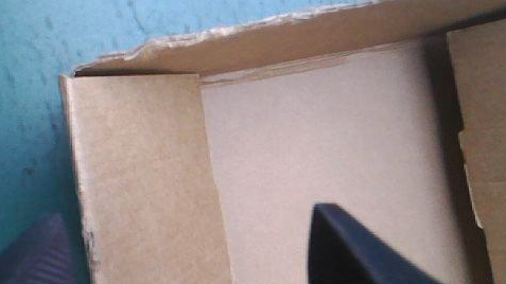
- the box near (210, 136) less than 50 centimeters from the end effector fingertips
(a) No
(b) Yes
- (b) Yes
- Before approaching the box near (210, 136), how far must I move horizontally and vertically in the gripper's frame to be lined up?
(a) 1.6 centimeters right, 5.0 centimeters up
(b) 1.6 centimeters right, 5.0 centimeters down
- (b) 1.6 centimeters right, 5.0 centimeters down
